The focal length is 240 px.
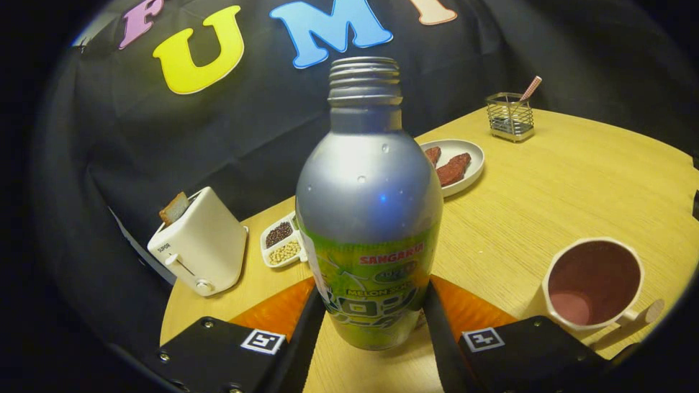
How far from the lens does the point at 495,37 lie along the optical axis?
62.8 cm

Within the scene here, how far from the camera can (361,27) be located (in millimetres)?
582

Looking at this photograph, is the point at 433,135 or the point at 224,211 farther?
the point at 433,135

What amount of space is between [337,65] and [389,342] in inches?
6.91

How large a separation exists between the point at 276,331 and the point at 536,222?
1.089ft

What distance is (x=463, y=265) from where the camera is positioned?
254mm

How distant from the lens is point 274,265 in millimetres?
375

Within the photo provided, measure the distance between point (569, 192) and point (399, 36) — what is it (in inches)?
29.35

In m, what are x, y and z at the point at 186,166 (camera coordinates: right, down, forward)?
(-0.501, -0.095, 0.593)

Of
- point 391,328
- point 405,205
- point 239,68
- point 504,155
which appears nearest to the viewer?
point 405,205

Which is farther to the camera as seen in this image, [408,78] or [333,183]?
[408,78]

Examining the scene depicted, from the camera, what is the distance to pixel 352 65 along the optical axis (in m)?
0.073

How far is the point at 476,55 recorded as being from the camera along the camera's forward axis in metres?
0.694

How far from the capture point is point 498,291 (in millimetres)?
203

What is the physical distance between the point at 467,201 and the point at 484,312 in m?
0.294

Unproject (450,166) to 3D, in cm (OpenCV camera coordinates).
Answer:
(19.0, -6.4, 41.5)

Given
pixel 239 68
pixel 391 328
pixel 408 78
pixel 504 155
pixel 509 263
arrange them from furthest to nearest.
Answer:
pixel 408 78, pixel 239 68, pixel 504 155, pixel 509 263, pixel 391 328

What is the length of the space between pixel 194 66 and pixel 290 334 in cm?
78.5

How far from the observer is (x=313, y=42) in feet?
1.878

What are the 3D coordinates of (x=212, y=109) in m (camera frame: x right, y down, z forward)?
(-0.406, -0.278, 0.559)

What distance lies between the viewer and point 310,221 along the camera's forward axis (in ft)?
0.283

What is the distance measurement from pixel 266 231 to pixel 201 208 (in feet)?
0.509
